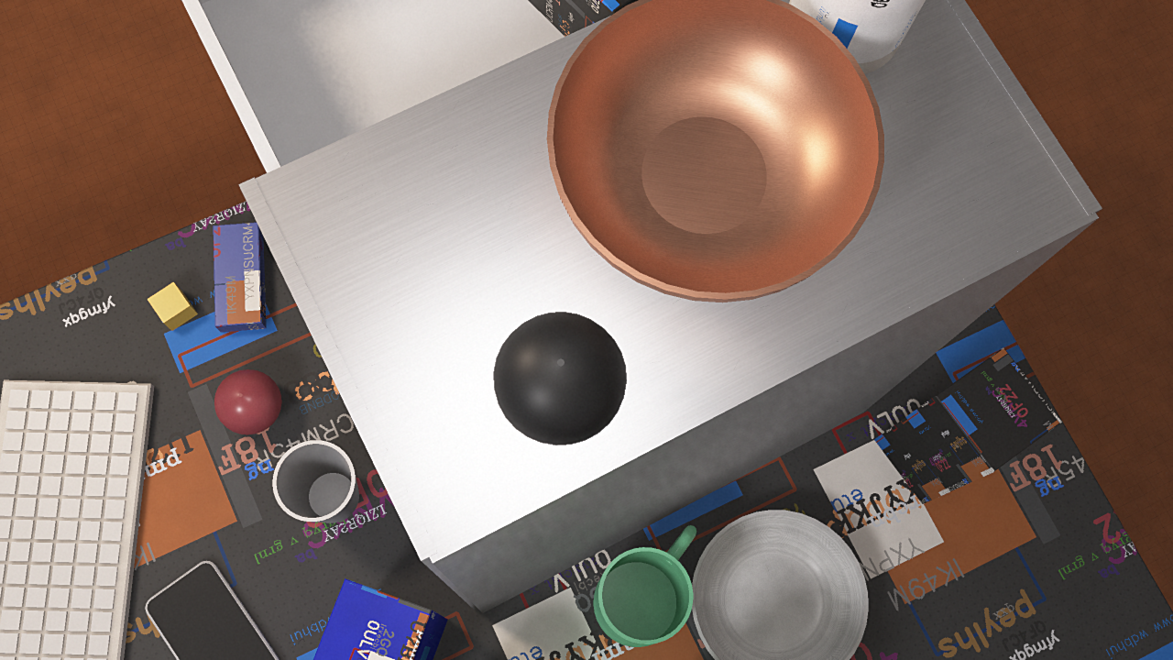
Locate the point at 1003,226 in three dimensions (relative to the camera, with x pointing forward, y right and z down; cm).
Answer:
(66.3, 21.8, -5.4)

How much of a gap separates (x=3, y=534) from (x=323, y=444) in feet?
0.987

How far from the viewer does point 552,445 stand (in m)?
0.625

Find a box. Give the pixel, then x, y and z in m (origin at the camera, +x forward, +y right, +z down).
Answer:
(239, 277), at (1.150, -0.314, -0.048)

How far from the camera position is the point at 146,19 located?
201.0cm

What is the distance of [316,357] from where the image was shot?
115.5 cm

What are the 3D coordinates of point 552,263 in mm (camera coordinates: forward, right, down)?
(650, -18, -34)

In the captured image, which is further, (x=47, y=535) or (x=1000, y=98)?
(x=47, y=535)

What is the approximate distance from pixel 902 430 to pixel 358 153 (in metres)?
0.591

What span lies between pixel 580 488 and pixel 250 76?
34.4 centimetres

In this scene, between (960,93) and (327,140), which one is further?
(327,140)

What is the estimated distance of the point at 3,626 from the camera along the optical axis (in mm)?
1068

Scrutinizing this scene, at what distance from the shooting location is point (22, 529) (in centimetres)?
109.0

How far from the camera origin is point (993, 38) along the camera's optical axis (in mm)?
2048

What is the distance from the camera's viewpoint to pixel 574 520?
0.754 m

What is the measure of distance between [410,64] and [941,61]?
0.317 metres

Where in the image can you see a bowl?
(779, 591)

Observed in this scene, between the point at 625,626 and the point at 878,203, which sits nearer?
the point at 878,203

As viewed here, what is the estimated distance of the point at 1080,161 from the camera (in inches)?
78.57
